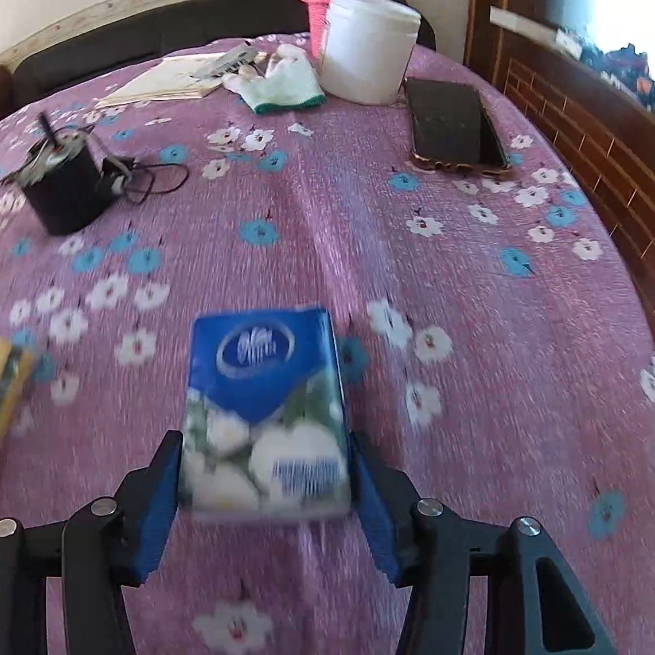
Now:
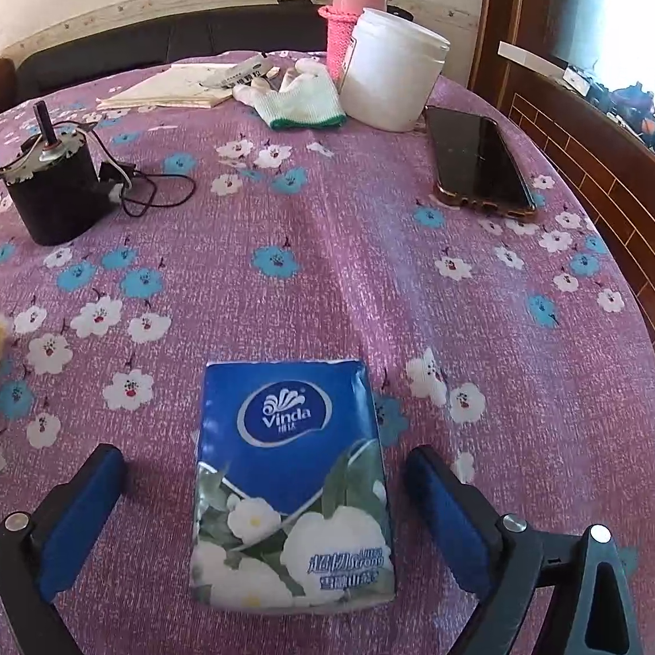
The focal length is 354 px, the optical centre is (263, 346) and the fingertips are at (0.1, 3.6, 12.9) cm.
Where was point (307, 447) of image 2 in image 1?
[272, 373]
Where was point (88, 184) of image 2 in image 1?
[92, 180]
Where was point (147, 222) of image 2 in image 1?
[147, 208]
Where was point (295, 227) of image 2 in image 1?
[277, 201]
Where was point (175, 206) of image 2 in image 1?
[171, 192]
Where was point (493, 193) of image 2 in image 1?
[469, 155]
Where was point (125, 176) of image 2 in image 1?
[125, 170]
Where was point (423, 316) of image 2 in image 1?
[387, 268]
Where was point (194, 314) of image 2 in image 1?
[189, 282]
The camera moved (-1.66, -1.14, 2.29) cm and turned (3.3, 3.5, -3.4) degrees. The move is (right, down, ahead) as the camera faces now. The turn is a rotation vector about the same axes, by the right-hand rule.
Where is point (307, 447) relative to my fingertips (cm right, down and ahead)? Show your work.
Match in image 1: (272, 373)
Lens distortion: small
Without the rotation = (272, 373) rotated by (-3.3, -3.5, 3.4) degrees = (248, 393)
Parallax in x = 248 - 307 = -59 px
Pixels from centre = 248 - 263 = -15 px
Depth = (focal length · move right - pixels from centre · move ahead) / parallax = (354 · (-1.66) - (-15) · 2.29) / (-59) = (-587.64 - (-34.35)) / (-59) = -553.29 / (-59) = 9.4 cm
Right of the camera = (x - centre x) · depth / focal length = (307 - 263) · 9.4 / 354 = 1.2 cm
Down from the camera = (y - centre y) · depth / focal length = (447 - 346) · 9.4 / 354 = 2.7 cm
Offset = (right, down, depth) - fingertips = (1.2, 2.7, 9.4) - (0.1, 3.6, 12.9) = (1.1, -0.9, -3.5) cm
Between the fingers? maybe
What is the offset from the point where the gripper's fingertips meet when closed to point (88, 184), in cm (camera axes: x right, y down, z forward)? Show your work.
Match in image 1: (92, 180)
Lens distortion: too large to triangulate
Estimated depth ≈ 17.4 cm
Right of the camera ≈ -10.4 cm
Down from the camera ≈ -9.5 cm
Offset = (right, down, depth) - fingertips = (-10.4, -9.5, 17.4) - (0.1, 3.6, 12.9) = (-10.5, -13.1, 4.5) cm
Between the fingers? no
